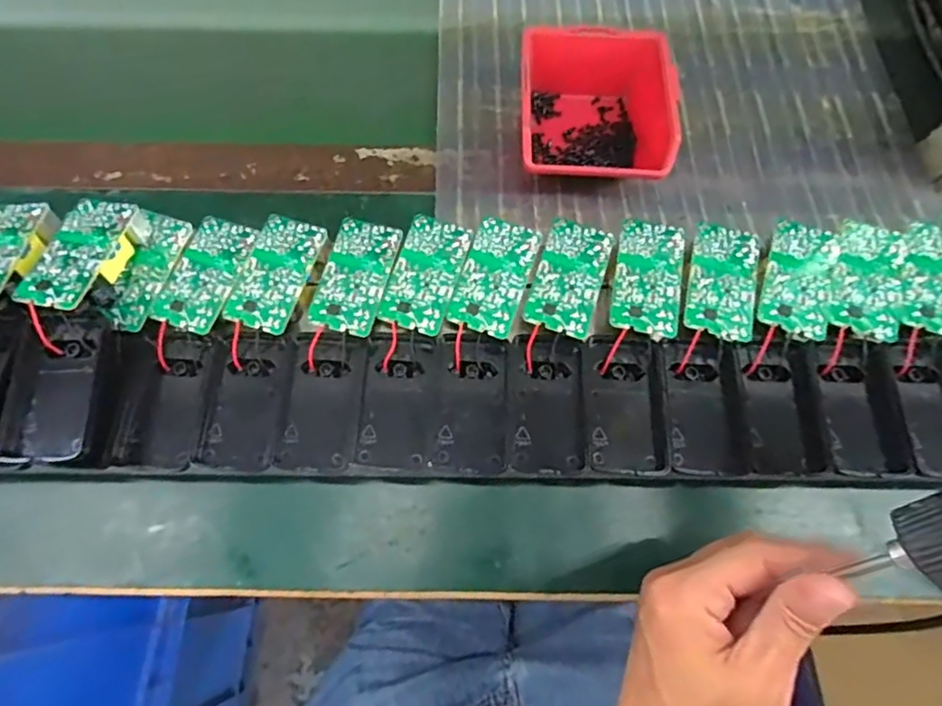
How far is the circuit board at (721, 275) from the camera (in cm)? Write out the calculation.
Opposite edges: (729, 228), (716, 337)
Actual size ≈ 6.9 cm
Size in pixels = √((729 - 716)² + (337 - 228)²) = 110 px
Focal length ≈ 590 px
Distance = focal length × actual size / size in pixels = 590 × 6.9 / 110 = 37.0 cm
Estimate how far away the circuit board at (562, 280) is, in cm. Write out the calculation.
Opposite edges: (586, 226), (553, 331)
Actual size ≈ 6.9 cm
Size in pixels = √((586 - 553)² + (331 - 226)²) = 110 px
Distance = focal length × actual size / size in pixels = 590 × 6.9 / 110 = 37.0 cm
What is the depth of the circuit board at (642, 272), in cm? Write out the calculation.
Opposite edges: (652, 223), (642, 333)
Actual size ≈ 7.0 cm
Size in pixels = √((652 - 642)² + (333 - 223)²) = 110 px
Distance = focal length × actual size / size in pixels = 590 × 7.0 / 110 = 37.5 cm
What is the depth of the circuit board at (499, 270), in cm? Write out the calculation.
Opposite edges: (512, 223), (474, 331)
Actual size ≈ 7.1 cm
Size in pixels = √((512 - 474)² + (331 - 223)²) = 114 px
Distance = focal length × actual size / size in pixels = 590 × 7.1 / 114 = 36.7 cm
